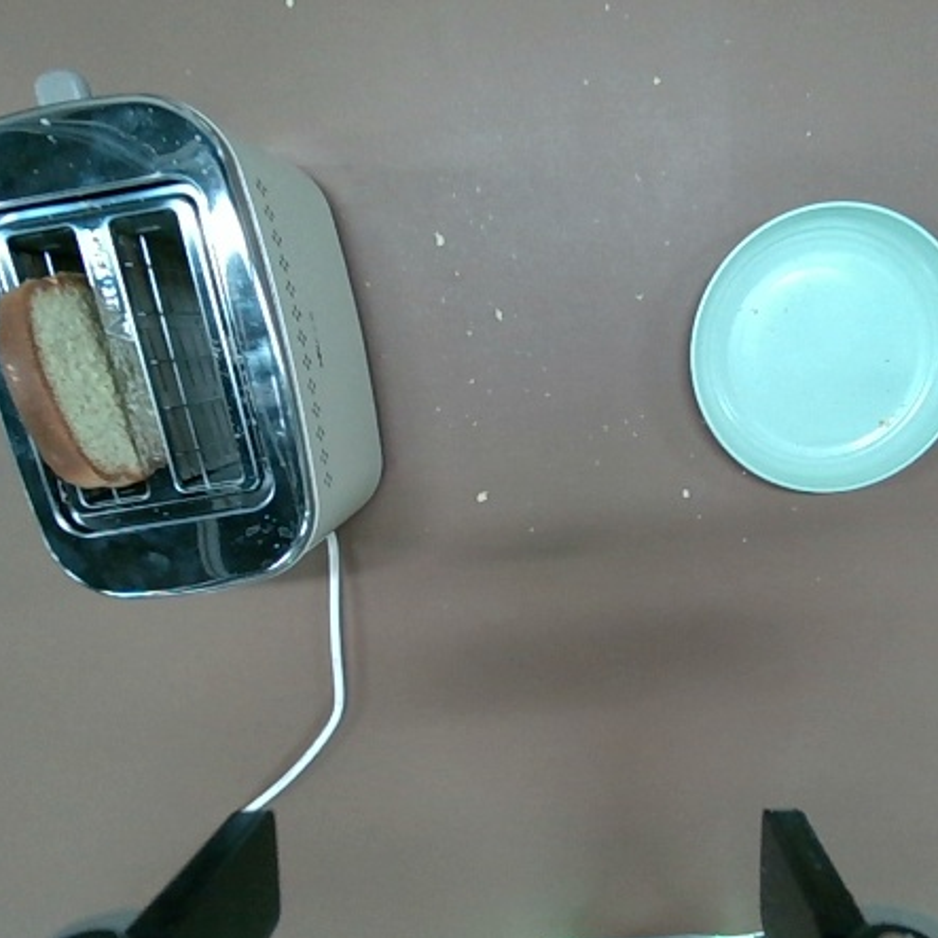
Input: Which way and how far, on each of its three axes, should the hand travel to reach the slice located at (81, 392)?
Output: left: 22.6 centimeters, up: 10.1 centimeters, forward: 23.5 centimeters
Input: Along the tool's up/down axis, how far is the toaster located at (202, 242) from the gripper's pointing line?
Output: up: 17.5 centimeters
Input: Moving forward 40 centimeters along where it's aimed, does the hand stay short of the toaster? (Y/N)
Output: N
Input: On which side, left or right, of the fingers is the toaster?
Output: left
